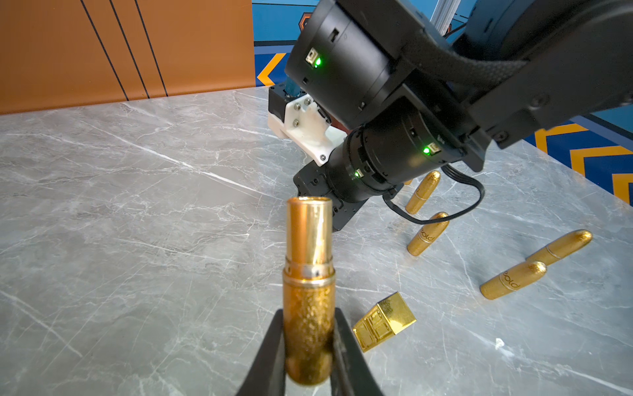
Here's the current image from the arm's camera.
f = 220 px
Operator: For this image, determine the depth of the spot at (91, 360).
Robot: Roughly 0.186 m.
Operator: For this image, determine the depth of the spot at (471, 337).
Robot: Roughly 0.237 m.
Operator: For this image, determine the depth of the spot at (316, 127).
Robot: Roughly 0.225 m.
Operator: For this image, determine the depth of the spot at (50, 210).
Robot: Roughly 0.266 m.
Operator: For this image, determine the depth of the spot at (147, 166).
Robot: Roughly 0.329 m.
